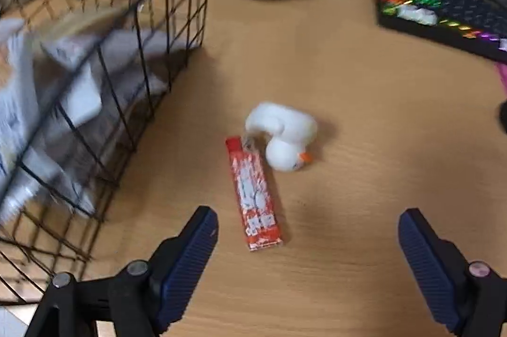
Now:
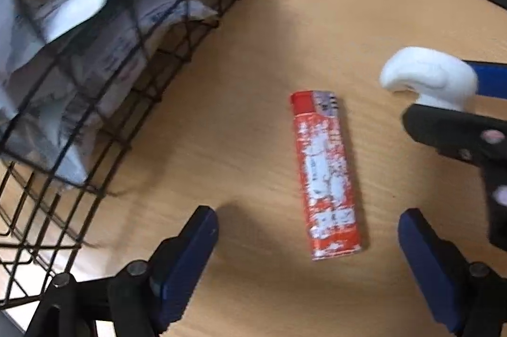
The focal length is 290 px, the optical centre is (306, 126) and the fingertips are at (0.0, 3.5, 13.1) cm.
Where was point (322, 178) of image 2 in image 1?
[249, 195]
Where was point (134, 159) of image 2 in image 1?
[122, 195]
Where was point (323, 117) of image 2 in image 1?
[248, 154]
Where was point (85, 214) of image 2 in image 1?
[90, 237]
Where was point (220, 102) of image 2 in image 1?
[178, 149]
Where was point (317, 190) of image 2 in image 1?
[247, 204]
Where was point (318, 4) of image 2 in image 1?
[247, 61]
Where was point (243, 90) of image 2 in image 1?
[192, 139]
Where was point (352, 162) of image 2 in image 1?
[271, 183]
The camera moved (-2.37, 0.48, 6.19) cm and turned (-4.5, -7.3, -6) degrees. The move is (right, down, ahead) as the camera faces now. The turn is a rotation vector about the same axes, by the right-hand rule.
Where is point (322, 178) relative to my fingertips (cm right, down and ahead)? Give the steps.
In image 1: (249, 195)
Lens distortion: too large to triangulate
Depth by eye ≈ 12.6 cm
Right of the camera = (x - centre x) * depth / focal length = (322 - 306) * 12.6 / 290 = 0.7 cm
Down from the camera = (y - centre y) * depth / focal length = (178 - 126) * 12.6 / 290 = 2.3 cm
From the fingertips = (right, down, depth) - fingertips = (0.7, 2.3, 12.6) - (0.0, 3.5, 13.1) = (0.7, -1.2, -0.5) cm
If I closed now, would that point be between the fingertips? maybe
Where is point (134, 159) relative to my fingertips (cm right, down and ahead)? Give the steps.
In image 1: (122, 195)
Lens distortion: too large to triangulate
Depth by eye ≈ 12.8 cm
Right of the camera ≈ -8.7 cm
Down from the camera ≈ 1.7 cm
From the fingertips = (right, down, depth) - fingertips = (-8.7, 1.7, 12.8) - (0.0, 3.5, 13.1) = (-8.7, -1.8, -0.3) cm
If I closed now, would that point be between the fingertips? no
